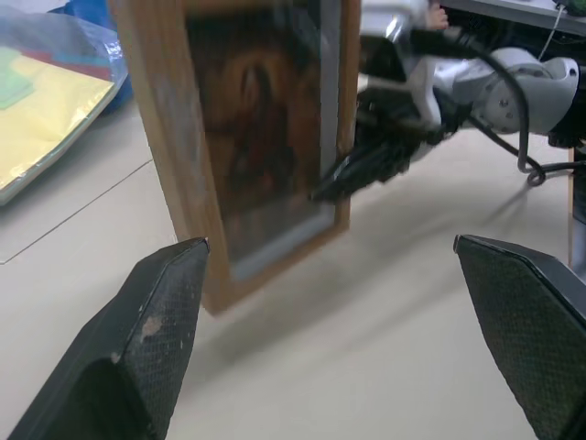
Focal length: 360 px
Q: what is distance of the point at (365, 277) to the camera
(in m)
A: 0.28 m.
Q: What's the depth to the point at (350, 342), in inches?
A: 10 in.
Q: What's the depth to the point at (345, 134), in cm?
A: 22 cm.
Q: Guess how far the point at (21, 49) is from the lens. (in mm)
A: 471 mm.
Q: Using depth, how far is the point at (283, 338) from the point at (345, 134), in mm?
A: 142 mm.
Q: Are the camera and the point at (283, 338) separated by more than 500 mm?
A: No.
